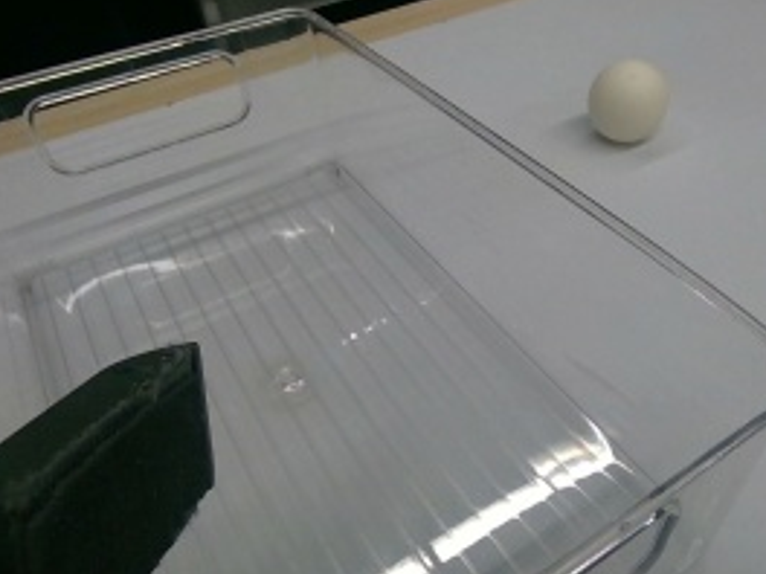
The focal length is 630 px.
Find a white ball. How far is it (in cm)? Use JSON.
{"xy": [631, 97], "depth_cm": 31.0}
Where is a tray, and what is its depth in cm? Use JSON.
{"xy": [497, 389], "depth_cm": 22.7}
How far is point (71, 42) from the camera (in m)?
1.242
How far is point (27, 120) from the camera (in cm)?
25.4
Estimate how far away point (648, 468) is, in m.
0.204
